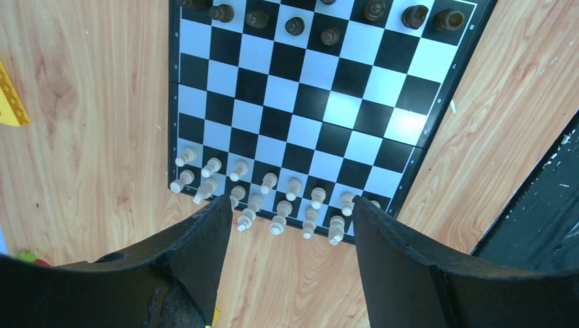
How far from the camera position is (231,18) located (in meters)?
0.273

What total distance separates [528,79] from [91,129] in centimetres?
49.4

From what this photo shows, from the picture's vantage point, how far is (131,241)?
1.527 ft

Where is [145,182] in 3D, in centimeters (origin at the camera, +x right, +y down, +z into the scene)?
(-20.7, 2.1, 40.6)

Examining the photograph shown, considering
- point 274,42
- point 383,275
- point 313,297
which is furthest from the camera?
point 313,297

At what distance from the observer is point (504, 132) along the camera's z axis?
287 millimetres

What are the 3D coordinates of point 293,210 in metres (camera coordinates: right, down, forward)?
(-0.002, 0.052, 0.356)

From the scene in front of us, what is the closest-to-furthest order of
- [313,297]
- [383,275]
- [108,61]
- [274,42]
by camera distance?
[383,275] → [274,42] → [108,61] → [313,297]

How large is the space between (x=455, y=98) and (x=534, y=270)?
231mm

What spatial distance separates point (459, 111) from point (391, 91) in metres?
0.073

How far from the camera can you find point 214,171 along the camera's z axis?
0.345 meters

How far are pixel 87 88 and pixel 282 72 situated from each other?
0.827 ft

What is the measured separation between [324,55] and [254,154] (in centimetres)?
13.1

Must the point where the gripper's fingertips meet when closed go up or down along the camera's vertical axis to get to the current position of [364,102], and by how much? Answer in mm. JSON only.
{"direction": "up", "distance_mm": 79}

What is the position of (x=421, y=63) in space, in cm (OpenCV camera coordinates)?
(11.2, -9.2, 26.0)

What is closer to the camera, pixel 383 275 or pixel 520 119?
pixel 383 275

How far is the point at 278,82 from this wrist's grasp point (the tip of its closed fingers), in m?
0.176

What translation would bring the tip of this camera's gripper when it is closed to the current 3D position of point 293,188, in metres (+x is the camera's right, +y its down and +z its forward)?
(0.000, 0.007, 0.180)

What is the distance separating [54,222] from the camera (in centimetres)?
48.2

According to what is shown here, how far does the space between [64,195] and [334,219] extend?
414mm

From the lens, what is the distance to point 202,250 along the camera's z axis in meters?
0.100

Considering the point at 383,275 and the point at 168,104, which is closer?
the point at 383,275

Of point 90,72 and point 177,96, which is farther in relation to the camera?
point 90,72

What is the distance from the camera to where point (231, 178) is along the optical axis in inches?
12.67

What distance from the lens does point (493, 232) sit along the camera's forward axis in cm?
33.6

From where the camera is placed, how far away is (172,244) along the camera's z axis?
8.3 centimetres

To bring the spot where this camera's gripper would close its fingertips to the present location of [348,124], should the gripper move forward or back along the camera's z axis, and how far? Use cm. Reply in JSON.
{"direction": "forward", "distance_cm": 14.7}
